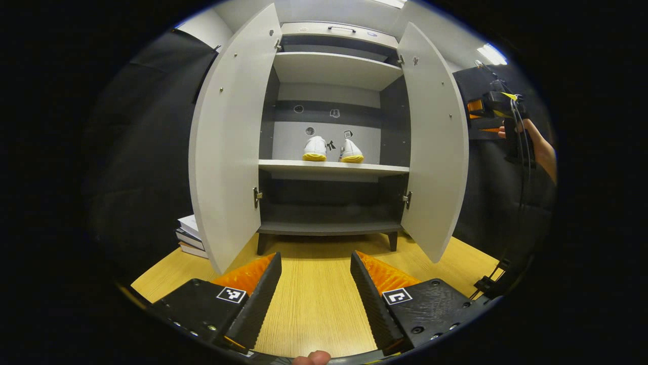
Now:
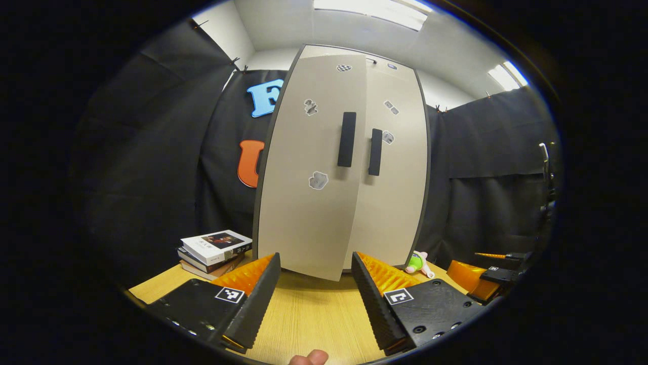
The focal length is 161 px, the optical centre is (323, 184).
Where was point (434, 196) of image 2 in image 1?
hidden
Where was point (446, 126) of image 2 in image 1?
hidden
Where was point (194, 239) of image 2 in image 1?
[191, 217]
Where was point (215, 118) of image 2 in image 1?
hidden
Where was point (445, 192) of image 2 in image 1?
hidden
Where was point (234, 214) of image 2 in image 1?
hidden
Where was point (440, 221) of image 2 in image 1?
hidden
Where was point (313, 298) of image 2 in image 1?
[313, 267]
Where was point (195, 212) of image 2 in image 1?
hidden
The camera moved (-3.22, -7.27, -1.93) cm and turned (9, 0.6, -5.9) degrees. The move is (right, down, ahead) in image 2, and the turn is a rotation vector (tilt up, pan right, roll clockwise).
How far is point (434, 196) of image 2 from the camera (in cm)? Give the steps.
Same point in image 1: hidden, so can't triangulate
Estimated depth ≈ 93.1 cm
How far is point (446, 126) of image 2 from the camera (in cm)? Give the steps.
Same point in image 1: hidden, so can't triangulate
Estimated depth ≈ 95.5 cm
